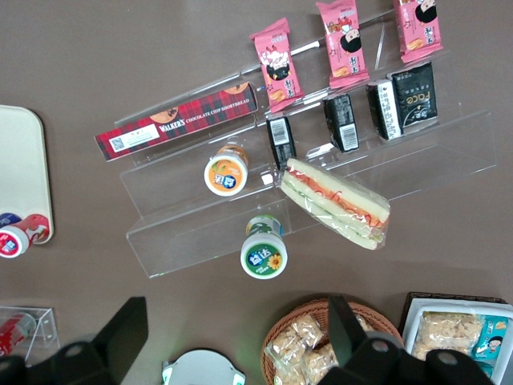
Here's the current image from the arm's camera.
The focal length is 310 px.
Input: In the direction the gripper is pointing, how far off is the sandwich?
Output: The approach depth from the fingertips to the sandwich is about 7.3 inches.
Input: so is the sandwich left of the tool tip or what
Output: No
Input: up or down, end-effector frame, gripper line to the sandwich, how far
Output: On the wrist cam picture, the sandwich is away from where the fingers aim, vertically, by 0.3 inches up.
